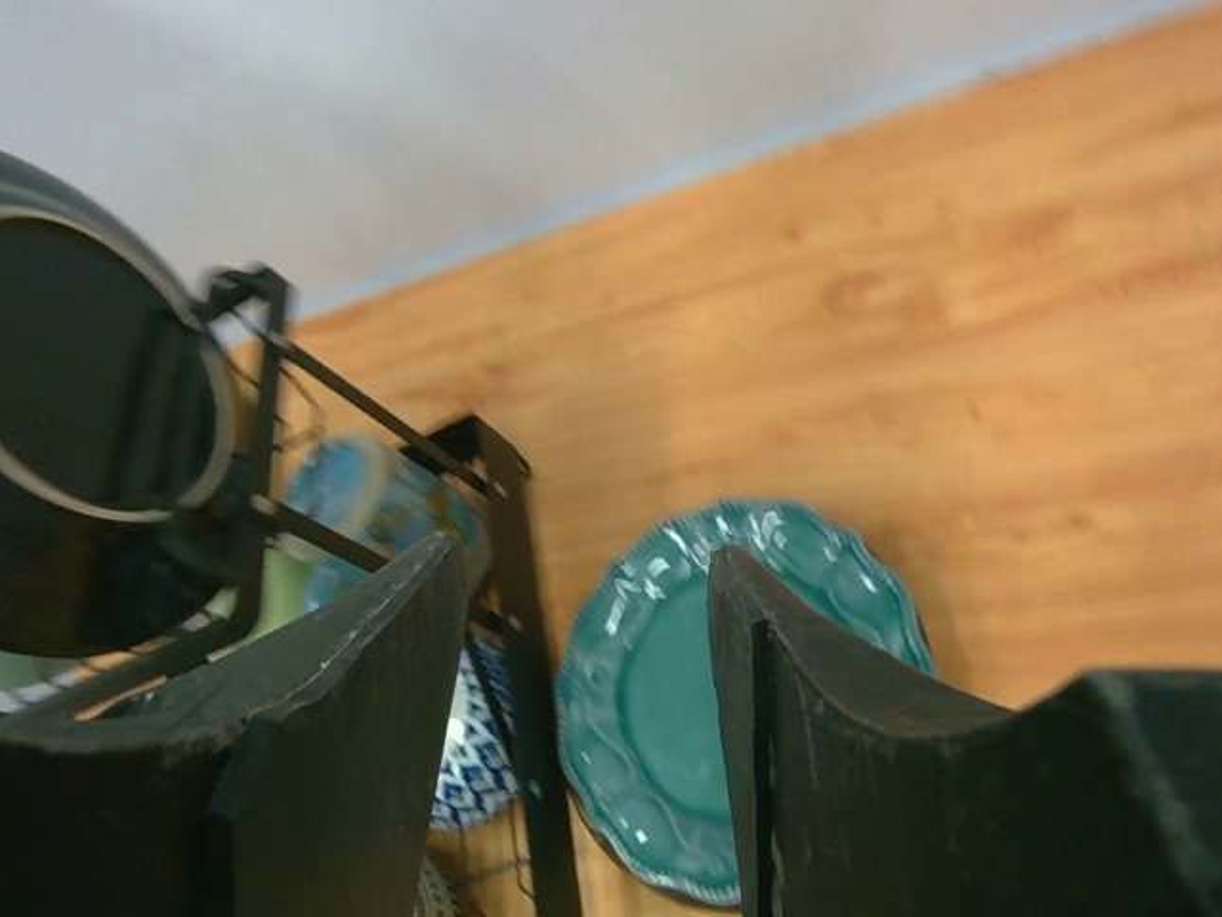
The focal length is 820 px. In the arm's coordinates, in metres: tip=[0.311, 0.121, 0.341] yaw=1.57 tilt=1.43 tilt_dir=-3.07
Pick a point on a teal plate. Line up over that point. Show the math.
Teal plate: pixel (638, 721)
Spot straight below the gripper: (918, 794)
Error right in the image ≈ -0.140 m
Error up in the image ≈ 0.046 m
Image right, in the arm's axes = (cos(yaw), sin(yaw)) = (cos(1.57), sin(1.57)) = (0.001, 1.000)
Image up, in the arm's axes = (-sin(yaw), cos(yaw)) = (-1.000, 0.001)
Move = error right × image right + error up × image up = -0.140 × (0.001, 1.000) + 0.046 × (-1.000, 0.001) = (-0.046, -0.140) m
Target = tip + move = (0.311, 0.121) + (-0.046, -0.140) = (0.265, -0.019) m
Distance to move = √((-0.046)² + (-0.140)²) = 0.147 m
Lined up to begin with (within 0.02 m)? 0.147 ≥ 0.02, so no
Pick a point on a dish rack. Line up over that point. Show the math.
Dish rack: pixel (480, 463)
Spot straight below the gripper: (918, 794)
Error right in the image ≈ -0.241 m
Error up in the image ≈ 0.221 m
Image right, in the arm's axes = (cos(yaw), sin(yaw)) = (cos(1.57), sin(1.57)) = (0.001, 1.000)
Image up, in the arm's axes = (-sin(yaw), cos(yaw)) = (-1.000, 0.001)
Move = error right × image right + error up × image up = -0.241 × (0.001, 1.000) + 0.221 × (-1.000, 0.001) = (-0.221, -0.241) m
Target = tip + move = (0.311, 0.121) + (-0.221, -0.241) = (0.090, -0.120) m
Distance to move = √((-0.221)² + (-0.241)²) = 0.327 m
Lined up to begin with (within 0.02 m)? 0.327 ≥ 0.02, so no
